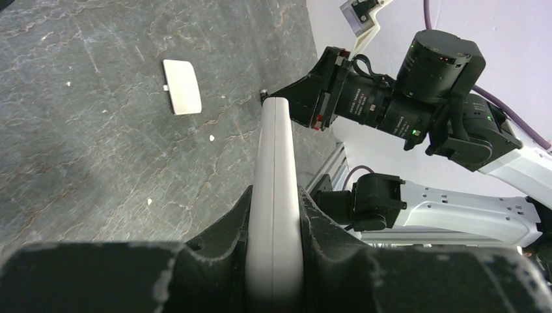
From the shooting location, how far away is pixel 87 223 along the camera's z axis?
6.90 inches

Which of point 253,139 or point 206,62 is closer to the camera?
point 206,62

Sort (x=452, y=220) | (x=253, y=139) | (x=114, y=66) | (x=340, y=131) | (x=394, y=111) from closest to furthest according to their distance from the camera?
(x=114, y=66) < (x=394, y=111) < (x=253, y=139) < (x=452, y=220) < (x=340, y=131)

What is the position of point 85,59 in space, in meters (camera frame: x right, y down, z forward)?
(-0.130, -0.065, 0.185)

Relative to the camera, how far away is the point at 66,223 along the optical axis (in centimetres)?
16.5

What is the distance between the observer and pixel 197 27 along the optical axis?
0.958 ft

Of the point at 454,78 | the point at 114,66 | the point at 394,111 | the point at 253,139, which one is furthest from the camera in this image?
the point at 253,139

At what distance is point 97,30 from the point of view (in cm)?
19.5

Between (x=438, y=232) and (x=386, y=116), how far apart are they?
469 mm

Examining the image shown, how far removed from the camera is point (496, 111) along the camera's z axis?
12.98 inches

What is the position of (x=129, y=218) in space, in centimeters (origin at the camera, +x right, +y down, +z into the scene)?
(-10.9, 4.5, 20.1)

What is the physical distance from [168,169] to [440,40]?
0.283m

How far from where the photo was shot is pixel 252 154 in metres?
0.360

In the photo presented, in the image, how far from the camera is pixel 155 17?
9.54 inches

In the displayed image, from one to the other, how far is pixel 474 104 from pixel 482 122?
0.033 metres

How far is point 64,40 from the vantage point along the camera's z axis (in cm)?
17.5

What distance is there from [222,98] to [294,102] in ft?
0.329

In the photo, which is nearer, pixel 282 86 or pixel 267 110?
pixel 267 110

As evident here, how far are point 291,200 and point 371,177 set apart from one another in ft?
1.334

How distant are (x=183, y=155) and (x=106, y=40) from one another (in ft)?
0.347

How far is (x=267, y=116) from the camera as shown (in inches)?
5.92

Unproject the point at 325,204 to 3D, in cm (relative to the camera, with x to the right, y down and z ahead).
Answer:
(7.9, 8.5, 49.8)

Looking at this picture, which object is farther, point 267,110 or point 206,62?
point 206,62
